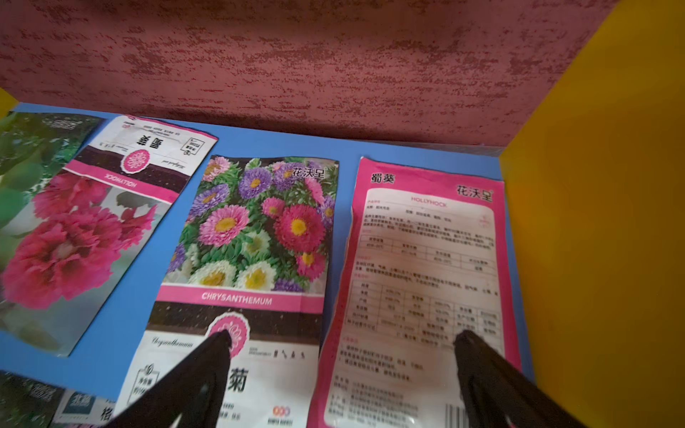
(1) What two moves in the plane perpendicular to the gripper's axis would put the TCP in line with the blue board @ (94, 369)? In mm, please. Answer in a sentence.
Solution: You'd move 145 mm to the left and 54 mm down.
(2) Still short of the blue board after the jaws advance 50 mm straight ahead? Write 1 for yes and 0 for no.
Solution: 0
